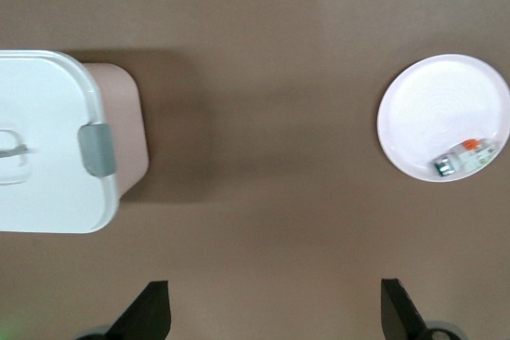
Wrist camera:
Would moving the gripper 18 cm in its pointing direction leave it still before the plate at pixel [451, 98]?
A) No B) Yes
B
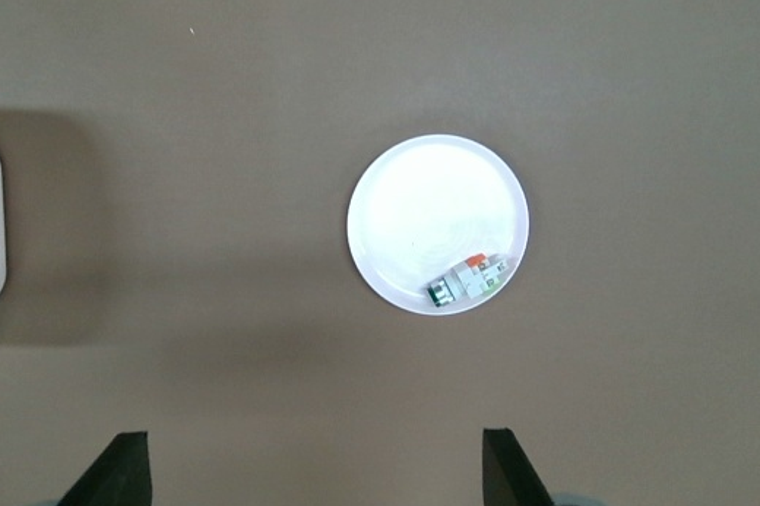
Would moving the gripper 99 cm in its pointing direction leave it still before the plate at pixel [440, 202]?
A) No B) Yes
A
